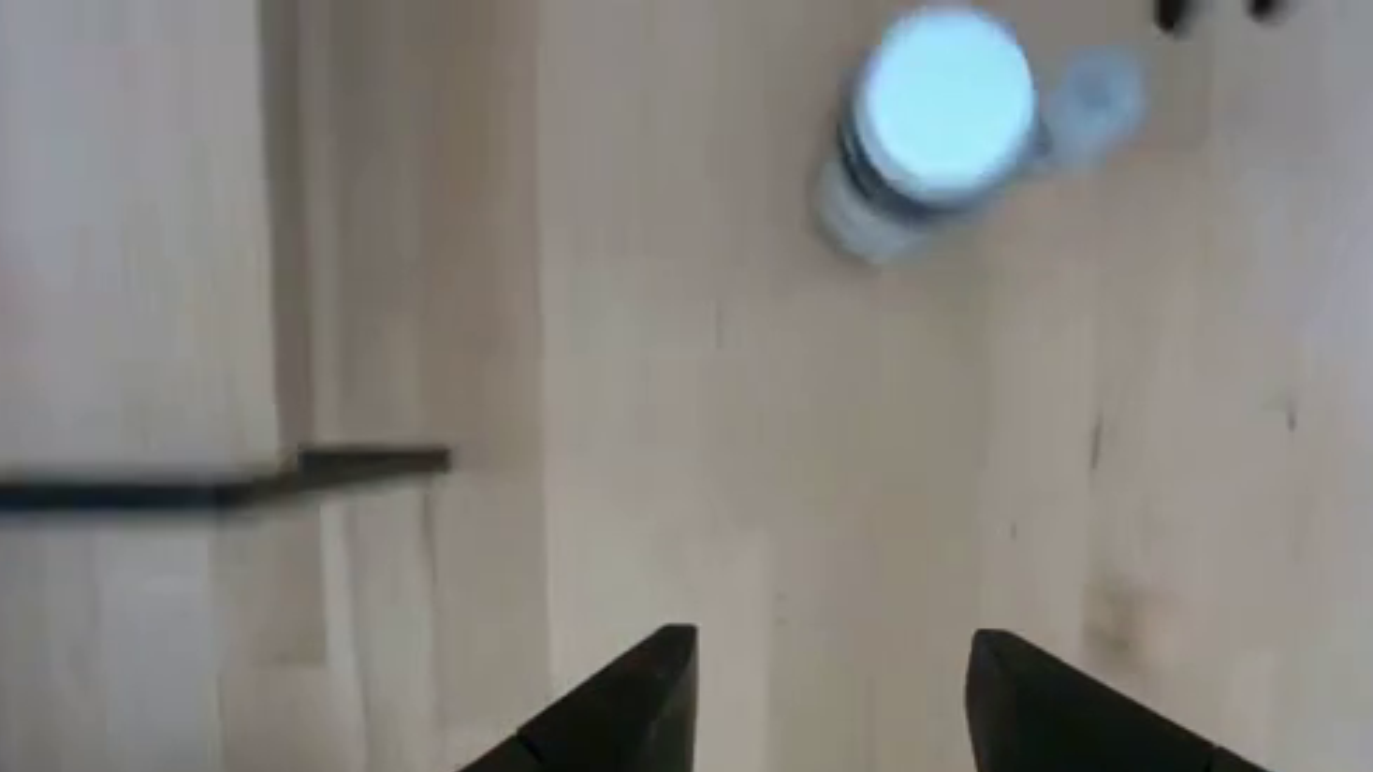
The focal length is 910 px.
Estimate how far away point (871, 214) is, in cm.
30.9
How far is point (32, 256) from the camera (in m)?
0.228
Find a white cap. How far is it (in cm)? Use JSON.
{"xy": [944, 102], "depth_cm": 26.5}
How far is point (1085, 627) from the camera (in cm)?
40.2
